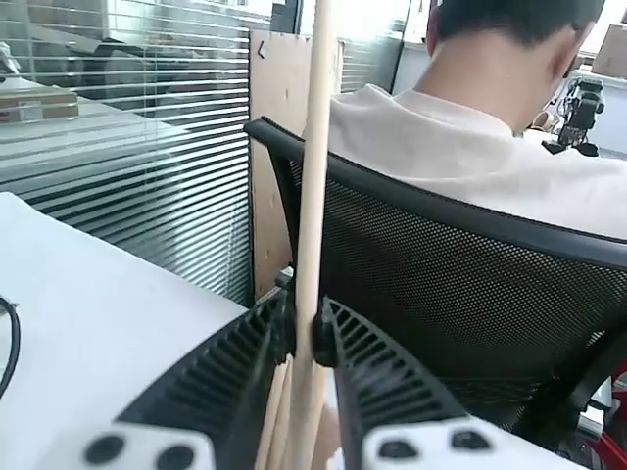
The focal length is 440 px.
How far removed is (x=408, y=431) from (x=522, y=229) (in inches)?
12.81

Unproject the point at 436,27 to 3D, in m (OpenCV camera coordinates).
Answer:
(0.127, -0.235, 0.502)

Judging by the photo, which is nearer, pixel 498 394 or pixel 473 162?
pixel 473 162

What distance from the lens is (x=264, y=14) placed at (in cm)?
107.7

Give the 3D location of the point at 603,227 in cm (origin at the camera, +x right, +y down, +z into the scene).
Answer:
(24.1, -0.7, 38.2)

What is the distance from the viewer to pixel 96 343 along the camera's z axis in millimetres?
384

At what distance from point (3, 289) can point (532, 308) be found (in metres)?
0.51

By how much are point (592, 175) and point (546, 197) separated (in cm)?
4.5

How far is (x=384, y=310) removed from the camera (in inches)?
21.78

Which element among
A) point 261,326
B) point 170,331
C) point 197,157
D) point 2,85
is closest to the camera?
point 261,326

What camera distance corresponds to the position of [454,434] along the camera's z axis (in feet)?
0.25

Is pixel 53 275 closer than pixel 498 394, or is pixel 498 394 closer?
pixel 53 275

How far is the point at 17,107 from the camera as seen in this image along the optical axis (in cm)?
73.2

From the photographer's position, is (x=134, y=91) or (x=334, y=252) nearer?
(x=334, y=252)

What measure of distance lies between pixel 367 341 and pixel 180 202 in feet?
3.25

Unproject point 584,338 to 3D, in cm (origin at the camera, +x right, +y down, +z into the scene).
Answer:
(28.2, 11.1, 48.0)

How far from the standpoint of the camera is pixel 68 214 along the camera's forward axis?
81.2cm

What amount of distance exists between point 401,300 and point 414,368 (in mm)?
432

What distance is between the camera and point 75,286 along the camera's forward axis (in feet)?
1.46

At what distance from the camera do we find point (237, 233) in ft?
4.00

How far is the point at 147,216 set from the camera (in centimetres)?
96.3

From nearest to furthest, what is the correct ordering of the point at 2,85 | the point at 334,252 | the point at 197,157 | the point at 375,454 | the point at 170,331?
1. the point at 375,454
2. the point at 170,331
3. the point at 334,252
4. the point at 2,85
5. the point at 197,157

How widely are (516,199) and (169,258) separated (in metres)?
0.84
